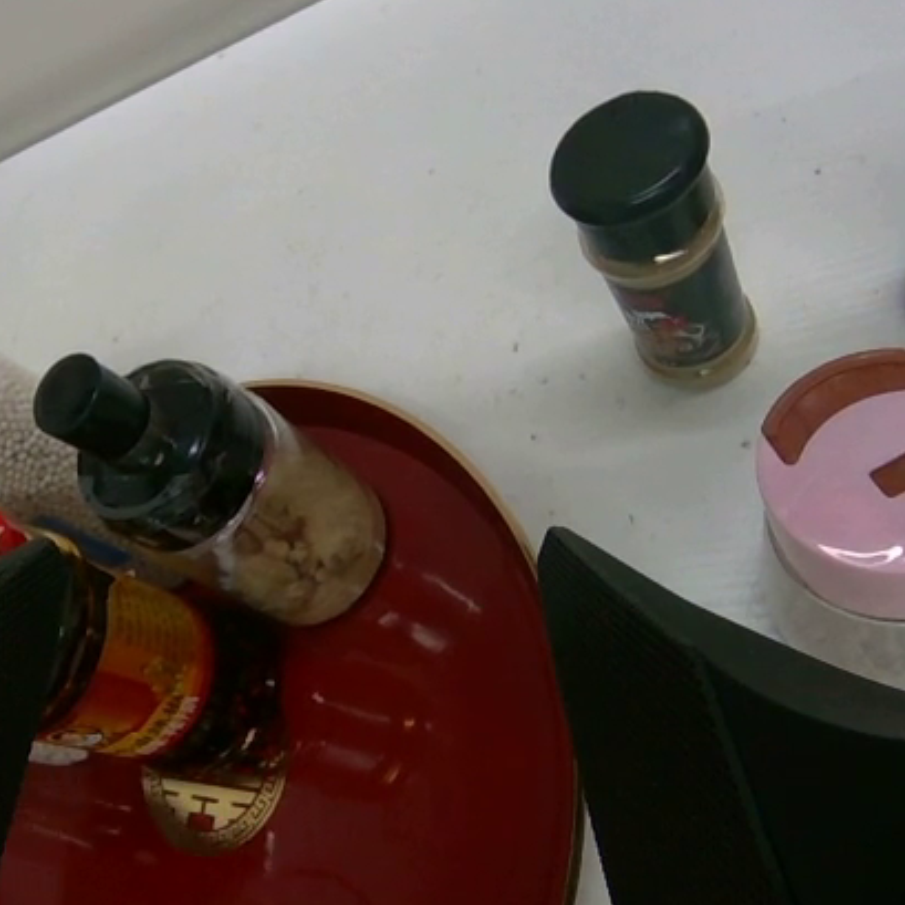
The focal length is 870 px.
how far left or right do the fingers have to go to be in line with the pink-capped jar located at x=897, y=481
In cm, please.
11.1 right

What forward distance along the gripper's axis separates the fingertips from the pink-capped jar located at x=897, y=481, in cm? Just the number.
1.5

